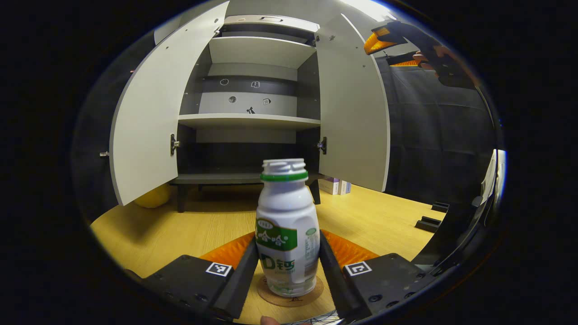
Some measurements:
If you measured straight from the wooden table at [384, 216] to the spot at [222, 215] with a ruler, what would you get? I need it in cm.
53.6 cm

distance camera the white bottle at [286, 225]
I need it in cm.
9.6 cm

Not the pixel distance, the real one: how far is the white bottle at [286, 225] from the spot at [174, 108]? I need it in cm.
44.2 cm

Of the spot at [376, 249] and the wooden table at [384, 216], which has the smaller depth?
The spot at [376, 249]

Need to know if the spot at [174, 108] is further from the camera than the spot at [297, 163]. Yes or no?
Yes

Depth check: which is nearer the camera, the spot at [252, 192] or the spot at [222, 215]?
The spot at [222, 215]

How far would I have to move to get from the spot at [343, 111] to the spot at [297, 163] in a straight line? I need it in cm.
34.1 cm

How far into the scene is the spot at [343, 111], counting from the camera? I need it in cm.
36.1 cm

